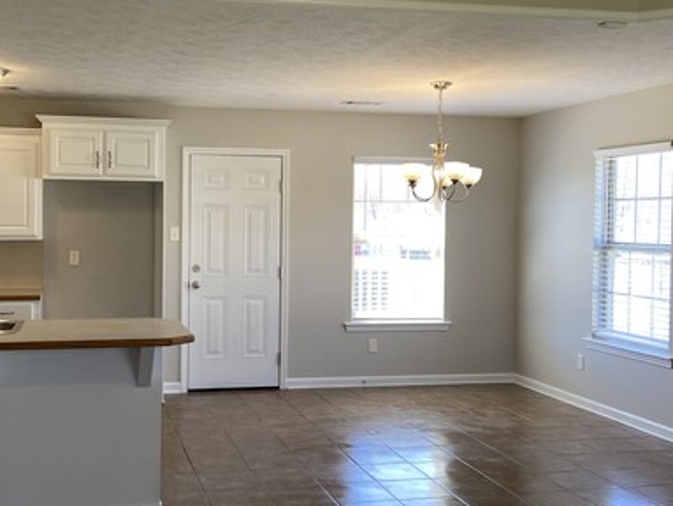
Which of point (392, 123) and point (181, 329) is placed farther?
point (392, 123)

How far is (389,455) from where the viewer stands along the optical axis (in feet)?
16.7

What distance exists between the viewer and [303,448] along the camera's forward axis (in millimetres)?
5187

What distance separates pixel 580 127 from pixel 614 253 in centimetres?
100

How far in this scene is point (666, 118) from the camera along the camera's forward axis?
18.9 ft

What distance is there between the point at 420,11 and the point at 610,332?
11.4ft

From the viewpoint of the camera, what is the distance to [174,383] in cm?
669

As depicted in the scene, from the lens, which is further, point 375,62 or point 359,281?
point 359,281

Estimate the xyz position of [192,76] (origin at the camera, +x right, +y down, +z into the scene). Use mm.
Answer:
(-896, -1097, 5292)

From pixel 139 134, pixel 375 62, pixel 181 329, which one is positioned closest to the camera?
pixel 181 329

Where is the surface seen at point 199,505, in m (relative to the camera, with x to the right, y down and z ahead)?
(-0.66, 1.22, 4.11)

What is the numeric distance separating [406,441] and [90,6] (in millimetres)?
3253

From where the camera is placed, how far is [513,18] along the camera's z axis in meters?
3.87

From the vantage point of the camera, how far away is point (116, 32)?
407 centimetres

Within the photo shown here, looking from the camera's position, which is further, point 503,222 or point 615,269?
point 503,222

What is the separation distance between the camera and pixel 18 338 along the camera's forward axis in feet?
12.0

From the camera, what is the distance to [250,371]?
22.7 ft

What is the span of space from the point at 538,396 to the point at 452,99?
8.14ft

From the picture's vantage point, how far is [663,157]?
587 cm

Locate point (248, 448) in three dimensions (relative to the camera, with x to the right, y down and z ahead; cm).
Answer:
(-53, 118, 515)

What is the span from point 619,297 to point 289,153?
270 centimetres

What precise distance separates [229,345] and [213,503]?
9.08ft

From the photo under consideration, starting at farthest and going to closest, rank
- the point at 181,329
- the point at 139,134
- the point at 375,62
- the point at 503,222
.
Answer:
the point at 503,222 → the point at 139,134 → the point at 375,62 → the point at 181,329
